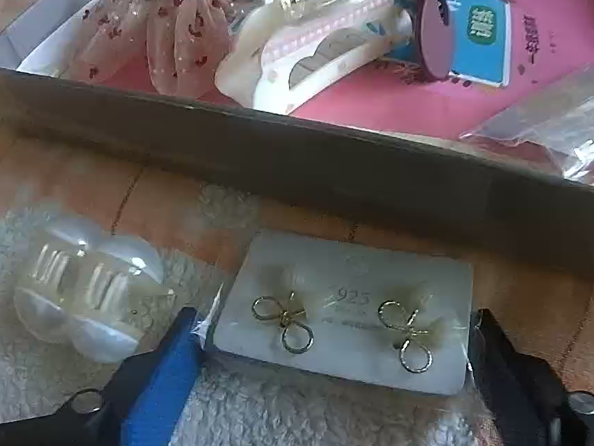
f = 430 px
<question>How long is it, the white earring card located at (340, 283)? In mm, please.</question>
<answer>Around 61 mm long.</answer>
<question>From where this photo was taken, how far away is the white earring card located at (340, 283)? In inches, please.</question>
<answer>Around 4.2 in.</answer>
